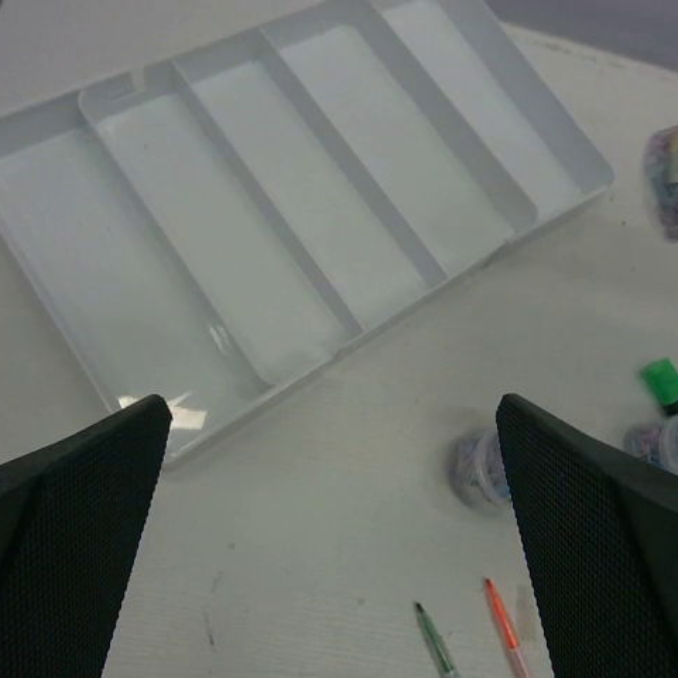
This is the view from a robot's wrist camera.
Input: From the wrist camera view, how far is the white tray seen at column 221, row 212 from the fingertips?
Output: Measured at the fingertips, my distance to the white tray seen at column 221, row 212 is 31.7 cm.
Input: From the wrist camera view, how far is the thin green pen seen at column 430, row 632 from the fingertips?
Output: Measured at the fingertips, my distance to the thin green pen seen at column 430, row 632 is 27.9 cm.
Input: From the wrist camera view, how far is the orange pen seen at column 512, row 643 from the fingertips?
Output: Measured at the fingertips, my distance to the orange pen seen at column 512, row 643 is 30.8 cm.
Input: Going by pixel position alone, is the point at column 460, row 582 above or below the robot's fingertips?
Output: In the frame, the point at column 460, row 582 is below the robot's fingertips.
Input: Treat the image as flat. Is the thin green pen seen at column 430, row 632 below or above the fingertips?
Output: In the image, the thin green pen seen at column 430, row 632 is below the fingertips.
